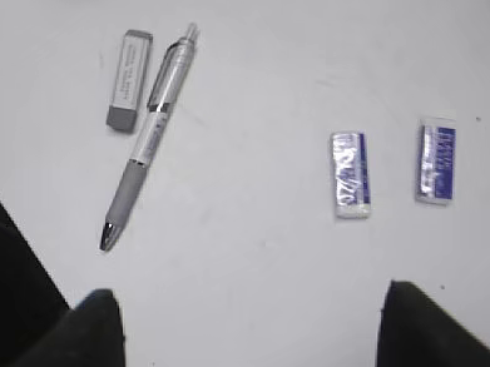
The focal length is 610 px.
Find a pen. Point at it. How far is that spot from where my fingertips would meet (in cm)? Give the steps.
Where the fingertips would meet: pixel (251, 335), depth ≈ 12.1 cm
Pen: pixel (178, 56), depth ≈ 36.6 cm
Ahead = object depth - fingertip depth = 36.6 - 12.1 = 24.5 cm
Right of the fingertips ≈ -4.6 cm
Down from the fingertips ≈ -11.4 cm
Straight-line distance = √(ahead² + right² + down²) = √(24.5² + (-4.6)² + (-11.4)²) = 27.4 cm
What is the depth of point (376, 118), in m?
0.369
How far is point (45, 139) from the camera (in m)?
0.361
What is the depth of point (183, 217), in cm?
35.7
